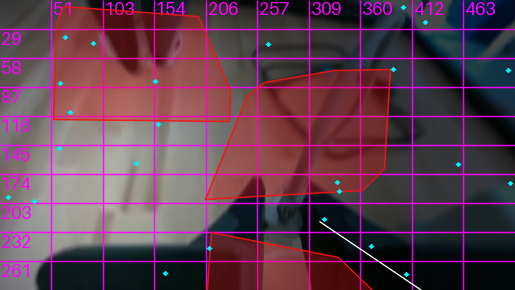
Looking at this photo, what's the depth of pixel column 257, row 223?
About 6.8 centimeters
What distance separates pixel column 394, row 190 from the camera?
About 27.0 centimeters
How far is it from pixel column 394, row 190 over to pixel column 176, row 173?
About 21.9 centimeters
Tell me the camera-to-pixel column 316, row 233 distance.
About 7.6 centimeters
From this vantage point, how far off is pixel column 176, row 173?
About 23.2 centimeters
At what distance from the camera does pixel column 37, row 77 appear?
About 26.9 centimeters
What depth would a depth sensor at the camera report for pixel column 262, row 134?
About 28.2 centimeters
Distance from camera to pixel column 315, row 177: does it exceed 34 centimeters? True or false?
False
